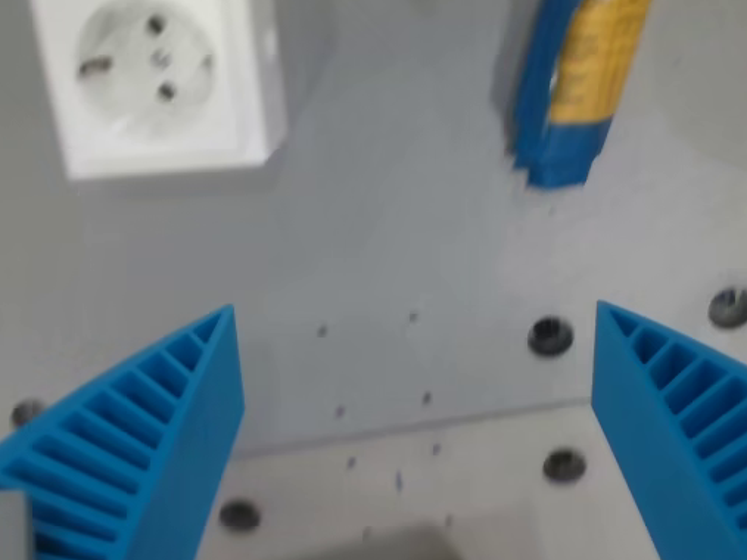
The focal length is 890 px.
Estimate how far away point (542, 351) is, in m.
0.36
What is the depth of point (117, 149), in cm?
27.3
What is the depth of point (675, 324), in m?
0.35
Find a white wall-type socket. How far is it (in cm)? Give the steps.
Position in the image: (159, 49)
Endpoints: (44, 70), (279, 53)
Size in the image = sqrt((279 - 44)**2 + (70 - 53)**2) = 236 px
Physical size ~ 7.3 cm
Depth = focal length * physical size / size in the image = 890 * 7.3 / 236 = 27.5 cm
